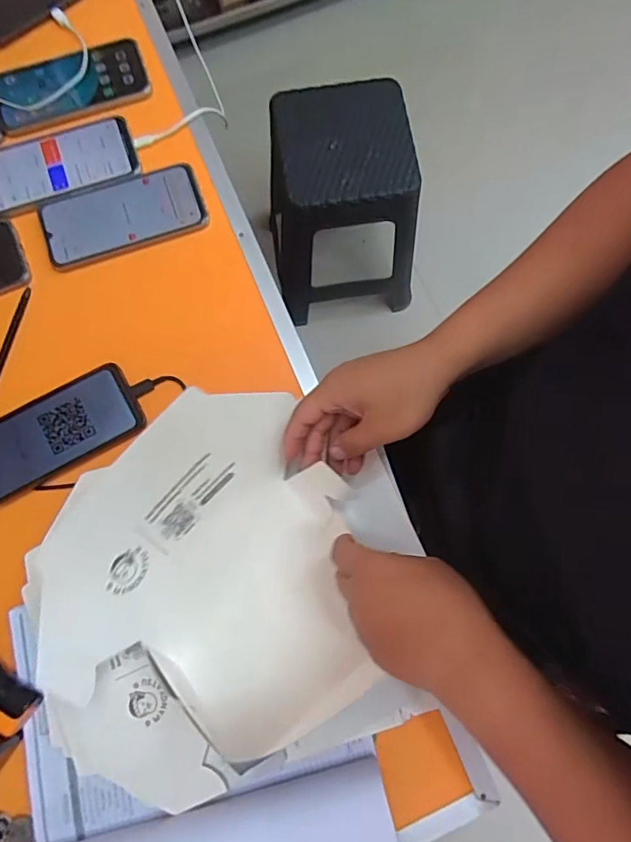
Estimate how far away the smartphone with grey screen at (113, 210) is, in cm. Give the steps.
Endpoints: (45, 239), (200, 192)
Real size: about 17.3 cm
Size in pixels = sqrt((200 - 45)^2 + (239 - 192)^2) = 162 px
Focal length: about 510 px
Distance from the camera = focal length * real size / size in pixels = 510 * 17.3 / 162 = 54.5 cm
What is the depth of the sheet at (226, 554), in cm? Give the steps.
Endpoints: (235, 394), (235, 766)
Real size: about 30.1 cm
Size in pixels = 766 - 394 = 372 px
Distance from the camera = focal length * real size / size in pixels = 510 * 30.1 / 372 = 41.3 cm
